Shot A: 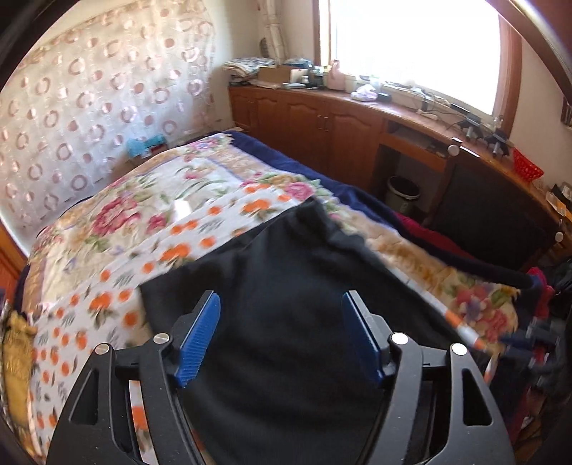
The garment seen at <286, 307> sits 7.9 inches from the camera.
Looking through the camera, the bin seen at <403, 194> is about 50.2 inches away.
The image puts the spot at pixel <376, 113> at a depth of 37.5 inches.
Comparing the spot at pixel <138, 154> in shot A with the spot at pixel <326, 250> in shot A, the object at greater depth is the spot at pixel <138, 154> in shot A.
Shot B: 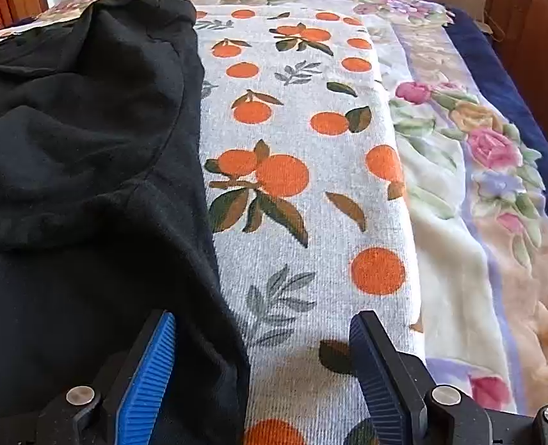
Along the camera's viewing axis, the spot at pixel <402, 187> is 7.4 inches out.
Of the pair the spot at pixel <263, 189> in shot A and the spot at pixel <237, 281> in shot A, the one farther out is the spot at pixel <263, 189> in shot A.
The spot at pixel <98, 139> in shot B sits 7.1 inches from the camera.
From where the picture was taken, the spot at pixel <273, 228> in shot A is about 10.5 inches away.
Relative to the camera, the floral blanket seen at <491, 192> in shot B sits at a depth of 21.8 inches.
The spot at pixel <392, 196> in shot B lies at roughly 7.2 inches from the camera.
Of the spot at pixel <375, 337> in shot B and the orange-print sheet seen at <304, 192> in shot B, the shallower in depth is the spot at pixel <375, 337> in shot B.
